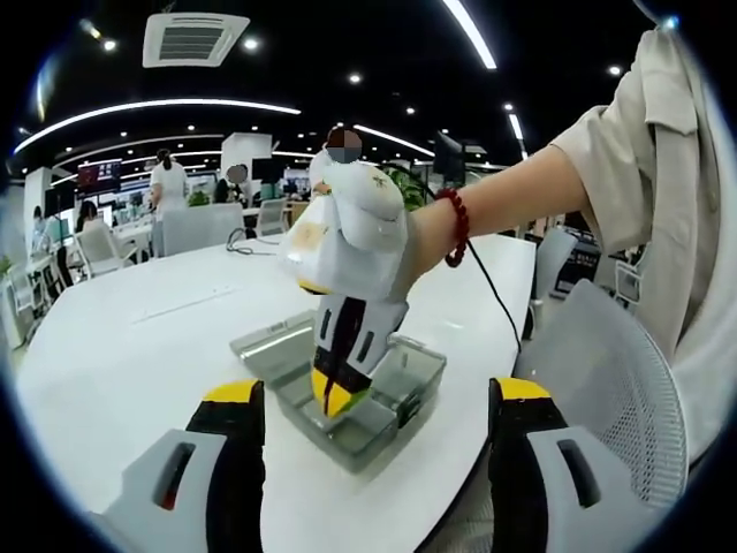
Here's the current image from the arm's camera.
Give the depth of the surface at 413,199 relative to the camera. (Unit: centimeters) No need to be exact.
73
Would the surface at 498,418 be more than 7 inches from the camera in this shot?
No.
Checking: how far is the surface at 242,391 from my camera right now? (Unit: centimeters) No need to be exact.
9
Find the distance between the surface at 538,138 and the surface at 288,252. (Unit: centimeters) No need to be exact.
627
